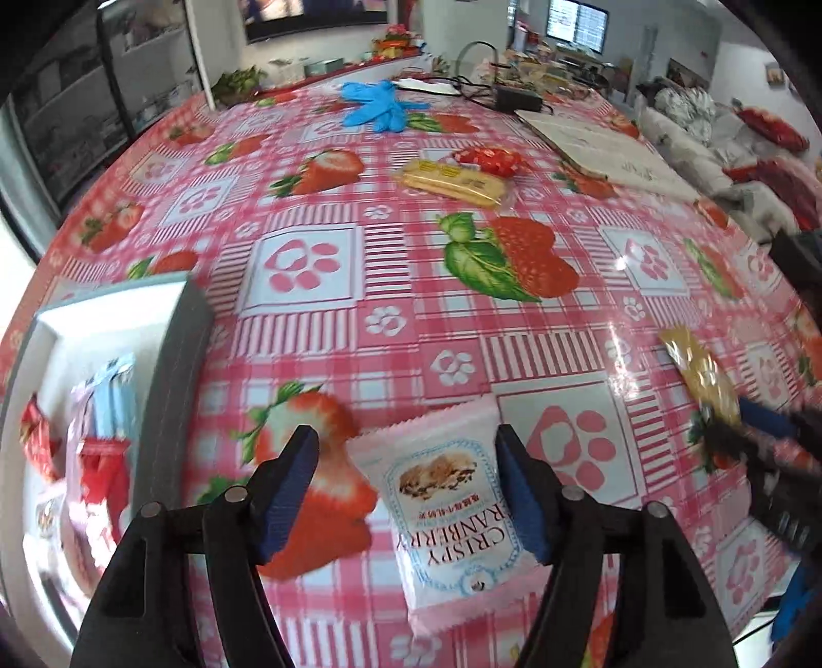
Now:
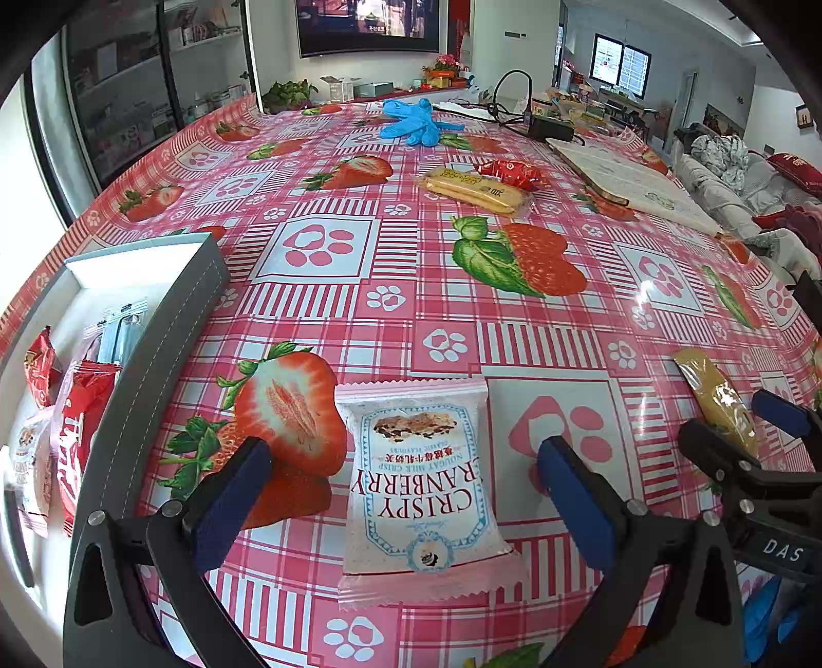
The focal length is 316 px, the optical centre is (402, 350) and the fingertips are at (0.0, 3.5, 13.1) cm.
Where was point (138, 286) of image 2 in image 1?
[117, 332]
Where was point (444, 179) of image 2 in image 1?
[423, 173]
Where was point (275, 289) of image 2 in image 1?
[267, 322]
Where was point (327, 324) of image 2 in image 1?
[330, 358]
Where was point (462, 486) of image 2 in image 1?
[494, 525]
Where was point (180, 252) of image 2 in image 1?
[160, 295]
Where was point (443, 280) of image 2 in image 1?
[439, 293]
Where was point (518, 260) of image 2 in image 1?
[510, 261]
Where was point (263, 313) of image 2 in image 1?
[260, 351]
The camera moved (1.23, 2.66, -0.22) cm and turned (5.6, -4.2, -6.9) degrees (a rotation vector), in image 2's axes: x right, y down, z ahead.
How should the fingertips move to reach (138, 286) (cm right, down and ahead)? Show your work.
In image 1: (117, 332)
Lens distortion: too large to triangulate
Estimated depth ≈ 16.4 cm
Right of the camera ≈ -18.9 cm
Down from the camera ≈ -4.6 cm
From the fingertips = (right, down, depth) − fingertips = (-18.9, -4.6, 16.4) − (0.0, 3.5, 13.1) = (-18.9, -8.1, 3.3) cm
If I closed now, would that point be between the fingertips? no
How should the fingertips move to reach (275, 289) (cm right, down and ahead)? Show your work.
In image 1: (267, 322)
Lens distortion: small
With the camera's turn undone = (267, 322) rotated by (-5.6, 4.2, 6.9) degrees = (297, 339)
Shift in y = 339 − 289 = 50 px
Pixels from centre = 339 − 350 = -11 px
Depth = (focal length × move down − pixels from centre × move ahead) ÷ shift = (316 × 2.66 − (-11) × (-0.22)) ÷ 50 = (840.56 − 2.42) ÷ 50 = 838.14 ÷ 50 = 16.8 cm
Right of the camera ≈ -7.3 cm
Down from the camera ≈ -3.5 cm
From the fingertips = (right, down, depth) − fingertips = (-7.3, -3.5, 16.8) − (0.0, 3.5, 13.1) = (-7.3, -7.0, 3.7) cm
If I closed now, would that point be between the fingertips? no
